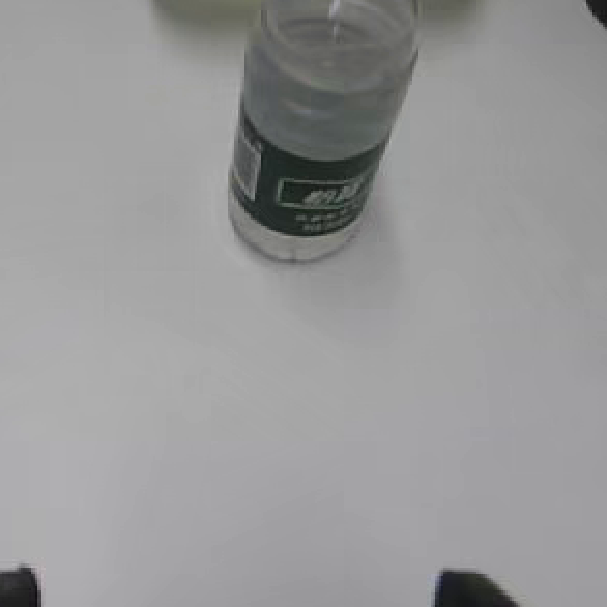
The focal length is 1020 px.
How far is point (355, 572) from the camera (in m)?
0.381
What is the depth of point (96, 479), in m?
0.391
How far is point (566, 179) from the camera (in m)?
0.460
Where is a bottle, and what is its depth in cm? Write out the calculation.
Location: (332, 44)
Opposite edges: (246, 72), (404, 92)
Size in the image = sqrt((404 - 246)^2 + (92 - 72)^2) = 159 px
Real size: about 5.4 cm
Depth = focal length * real size / size in the image = 1020 * 5.4 / 159 = 34.6 cm
